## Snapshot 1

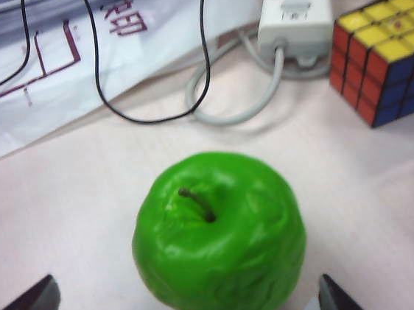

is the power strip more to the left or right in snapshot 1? right
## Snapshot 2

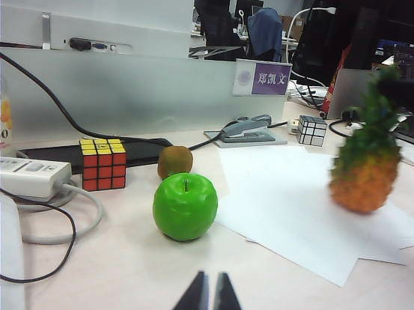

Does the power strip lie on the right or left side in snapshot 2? left
